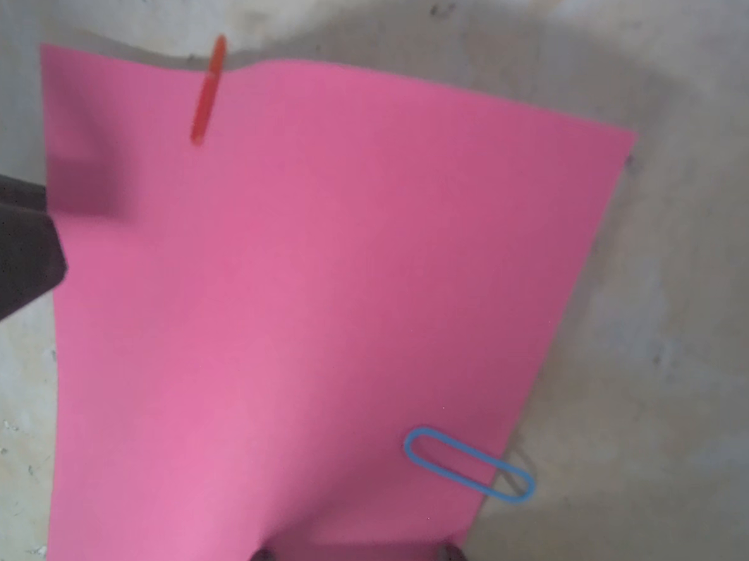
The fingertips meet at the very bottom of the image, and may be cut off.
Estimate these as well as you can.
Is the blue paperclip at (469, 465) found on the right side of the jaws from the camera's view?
Yes
